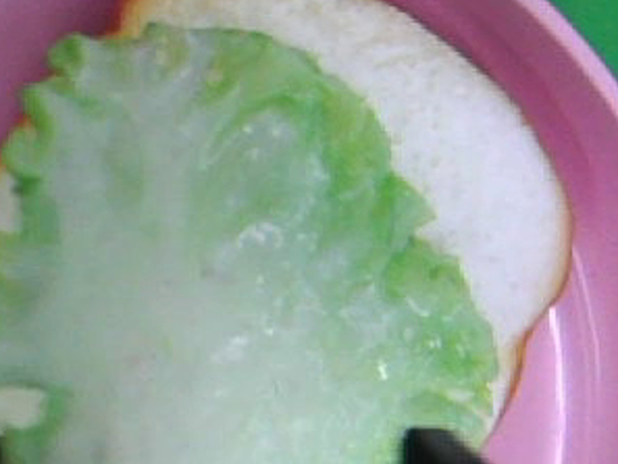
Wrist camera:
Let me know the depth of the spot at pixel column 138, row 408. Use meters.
0.143 m
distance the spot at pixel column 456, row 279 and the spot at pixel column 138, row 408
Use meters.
0.066 m
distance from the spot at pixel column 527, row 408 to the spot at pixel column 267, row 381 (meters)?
0.072 m
